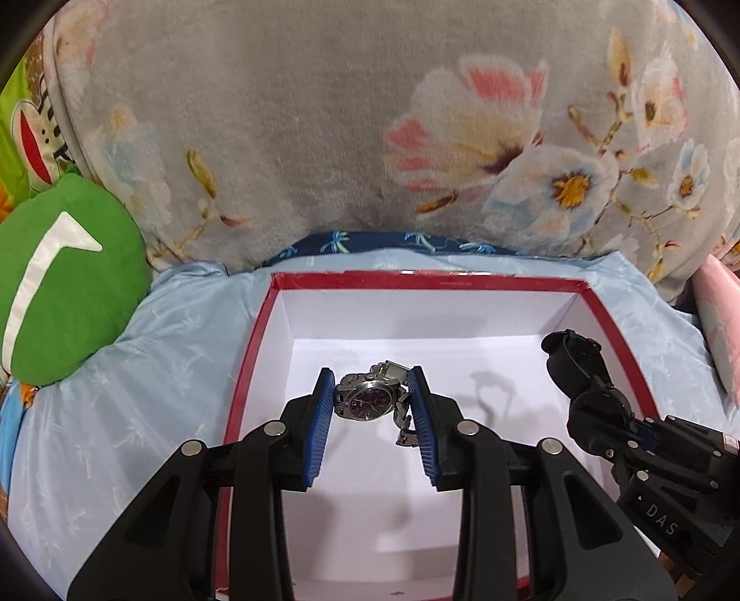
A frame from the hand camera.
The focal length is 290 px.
Q1. What is the distance between the open box near (x=259, y=333) and the steel watch near (x=368, y=400), measured point to point? Use a full sentence.
A1. The vector from the open box near (x=259, y=333) to the steel watch near (x=368, y=400) has a length of 119 mm.

Q2. Assess if the steel watch near (x=368, y=400) is at a larger distance from the camera than the floral fleece blanket near (x=324, y=116). Reply YES or NO.
A2. NO

Q3. Which is nearer in depth, the point at (x=244, y=150) or the point at (x=301, y=101)? Use a full sentence.
A3. Of the point at (x=244, y=150) and the point at (x=301, y=101), the lower depth value goes to the point at (x=301, y=101).

Q4. At what distance from the camera does the open box near (x=259, y=333) appear? Use a full sentence.
A4. Seen from the camera, the open box near (x=259, y=333) lies at a depth of 202 mm.

Q5. Find the distance between the point at (x=390, y=108) and the camera. Use a full sentence.
A5. By my estimate, the point at (x=390, y=108) is 235 mm from the camera.

Q6. How do the point at (x=517, y=231) and the point at (x=178, y=422) compare, which is closer to the camera? Use a full sentence.
A6. In the comparison between the point at (x=517, y=231) and the point at (x=178, y=422), the closer to the camera is the point at (x=178, y=422).

Q7. Determine whether the point at (x=339, y=464) is positioned at a distance of less than 260 mm from the camera. Reply YES or NO.
A7. YES

Q8. Depth reading at the point at (x=273, y=350)? Use a full sentence.
A8. From where the picture was taken, the point at (x=273, y=350) is about 230 mm away.

